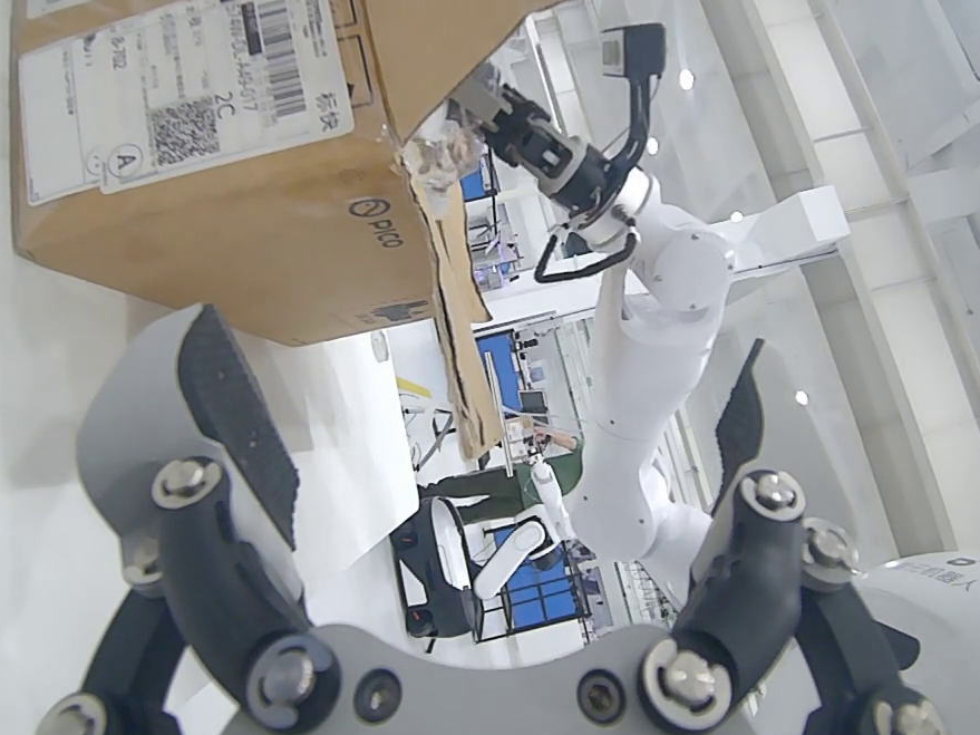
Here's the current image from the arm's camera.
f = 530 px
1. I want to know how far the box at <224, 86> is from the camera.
214 mm from the camera.
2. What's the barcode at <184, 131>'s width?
About 28 mm.
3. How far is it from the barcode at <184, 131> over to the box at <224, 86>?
Around 25 mm, point to point.
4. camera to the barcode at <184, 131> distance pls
Roughly 211 mm.
